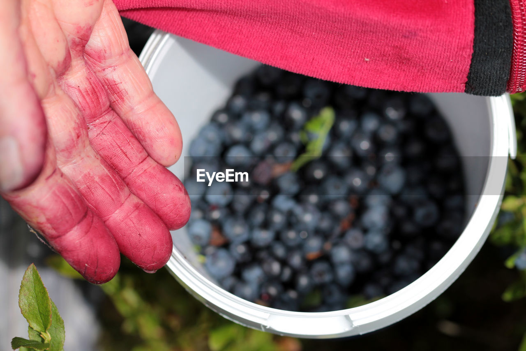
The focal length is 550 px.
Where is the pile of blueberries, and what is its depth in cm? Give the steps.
Location: (328, 196)
Endpoints: (191, 198), (462, 185)
Apparent span = √((462 − 191)² + (198 − 185)²) = 271 px
True span ≈ 14.0 cm
Distance from the camera = focal length × true span ÷ apparent span = 550 × 14.0 ÷ 271 = 28.4 cm
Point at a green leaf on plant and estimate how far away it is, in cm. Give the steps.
Location: (35, 300)
Endpoints: (29, 266), (41, 332)
Apparent span = √((41 − 29)² + (332 − 266)²) = 67 px
True span ≈ 2.3 cm
Distance from the camera = focal length × true span ÷ apparent span = 550 × 2.3 ÷ 67 = 18.9 cm
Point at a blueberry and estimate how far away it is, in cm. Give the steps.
Location: (220, 263)
Endpoints: (205, 256), (233, 270)
Apparent span = √((233 − 205)² + (270 − 256)²) = 31 px
True span ≈ 1.5 cm
Distance from the camera = focal length × true span ÷ apparent span = 550 × 1.5 ÷ 31 = 26.6 cm
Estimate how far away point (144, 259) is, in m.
0.215
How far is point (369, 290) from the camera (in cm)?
27.3
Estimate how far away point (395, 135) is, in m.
0.286
